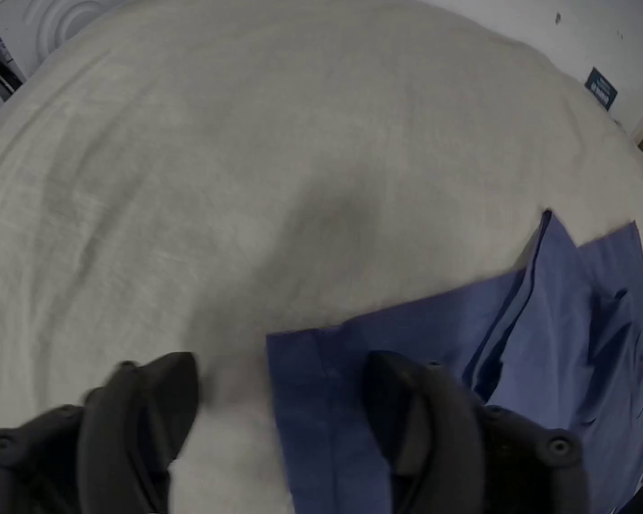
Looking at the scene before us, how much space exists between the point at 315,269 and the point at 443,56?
0.33 m

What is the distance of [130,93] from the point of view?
0.17 m

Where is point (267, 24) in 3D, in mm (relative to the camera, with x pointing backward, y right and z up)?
(-242, -58, 312)

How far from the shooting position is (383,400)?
0.308 feet

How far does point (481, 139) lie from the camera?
0.591 ft

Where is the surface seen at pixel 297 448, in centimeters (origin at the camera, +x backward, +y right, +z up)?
(-9.7, -0.7, -8.8)

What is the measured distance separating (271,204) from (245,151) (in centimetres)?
4.6

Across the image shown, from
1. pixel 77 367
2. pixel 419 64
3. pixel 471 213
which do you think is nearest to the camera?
pixel 77 367

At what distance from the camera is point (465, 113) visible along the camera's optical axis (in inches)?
7.54

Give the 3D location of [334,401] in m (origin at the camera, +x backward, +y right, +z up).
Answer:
(-0.111, 0.008, -0.069)

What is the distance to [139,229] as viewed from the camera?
0.12m

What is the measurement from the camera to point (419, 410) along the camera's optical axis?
7.0 cm

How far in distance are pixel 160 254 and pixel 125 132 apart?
131 mm

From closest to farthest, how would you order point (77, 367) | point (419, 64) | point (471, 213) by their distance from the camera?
point (77, 367), point (471, 213), point (419, 64)

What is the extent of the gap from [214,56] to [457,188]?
26.6 cm

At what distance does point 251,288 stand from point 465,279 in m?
0.12

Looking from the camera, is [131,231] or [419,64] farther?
[419,64]

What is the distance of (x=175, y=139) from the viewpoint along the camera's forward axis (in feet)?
0.50

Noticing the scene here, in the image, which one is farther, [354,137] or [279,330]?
[354,137]

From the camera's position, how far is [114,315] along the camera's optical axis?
0.11 meters

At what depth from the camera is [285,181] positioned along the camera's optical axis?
0.474 ft

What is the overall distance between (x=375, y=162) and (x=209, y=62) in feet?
0.68

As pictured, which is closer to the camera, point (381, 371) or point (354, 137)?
point (381, 371)
